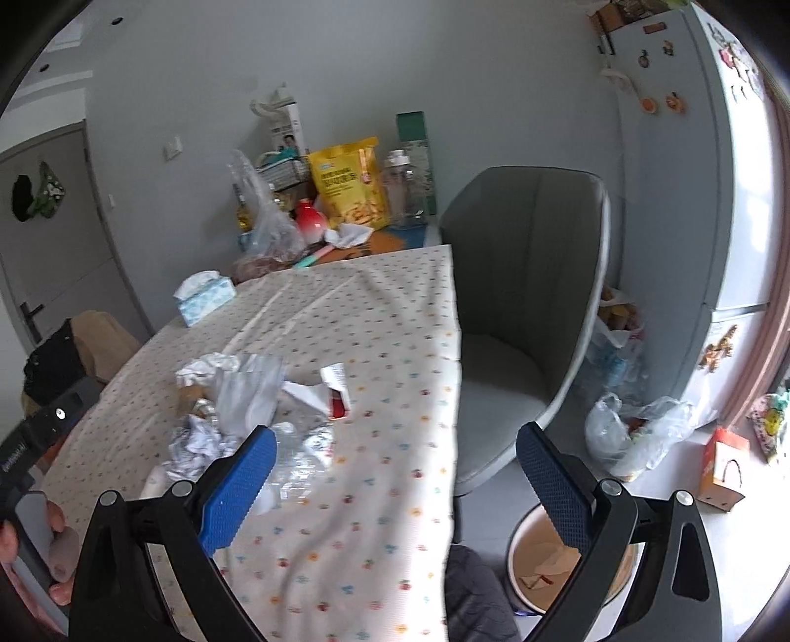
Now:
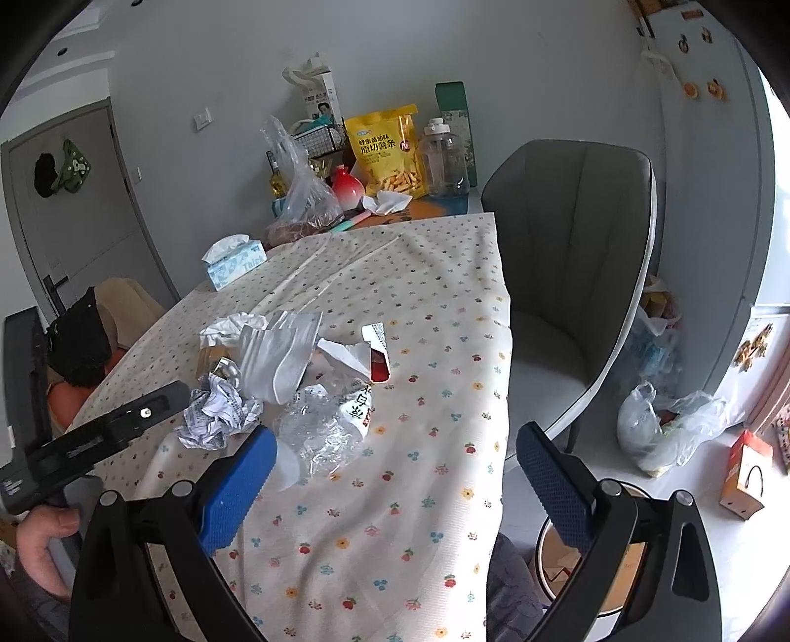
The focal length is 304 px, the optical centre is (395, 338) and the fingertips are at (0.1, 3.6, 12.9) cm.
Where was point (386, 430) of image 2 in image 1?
[346, 460]
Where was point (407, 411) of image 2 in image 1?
[363, 443]
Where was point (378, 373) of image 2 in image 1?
[338, 410]
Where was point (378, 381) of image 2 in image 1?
[338, 417]
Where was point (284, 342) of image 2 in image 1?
[254, 384]
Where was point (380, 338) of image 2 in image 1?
[339, 378]
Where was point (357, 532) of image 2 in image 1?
[326, 547]
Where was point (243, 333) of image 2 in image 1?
[216, 374]
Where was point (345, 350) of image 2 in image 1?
[307, 390]
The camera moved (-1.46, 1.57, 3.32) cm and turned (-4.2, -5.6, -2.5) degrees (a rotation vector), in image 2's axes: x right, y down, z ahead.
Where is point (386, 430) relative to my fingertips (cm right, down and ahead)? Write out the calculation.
In image 1: (346, 460)
Lens distortion: too large to triangulate
Depth by eye ≈ 21.2 cm
Right of the camera ≈ -0.6 cm
Down from the camera ≈ 6.6 cm
From the fingertips = (right, down, depth) − fingertips = (-0.6, 6.6, 21.2) − (0.1, 3.6, 12.9) = (-0.7, 3.0, 8.3) cm
Is that point where the fingertips would close? no
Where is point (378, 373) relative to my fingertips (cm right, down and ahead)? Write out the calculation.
In image 1: (338, 410)
Lens distortion: too large to triangulate
Depth by eye ≈ 24.5 cm
Right of the camera = (x − centre x) × depth ÷ focal length = (378 − 395) × 24.5 ÷ 304 = -1.4 cm
Down from the camera = (y − centre y) × depth ÷ focal length = (373 − 338) × 24.5 ÷ 304 = 2.8 cm
From the fingertips = (right, down, depth) − fingertips = (-1.4, 2.8, 24.5) − (0.1, 3.6, 12.9) = (-1.5, -0.8, 11.6) cm
Is that point where the fingertips would close? no
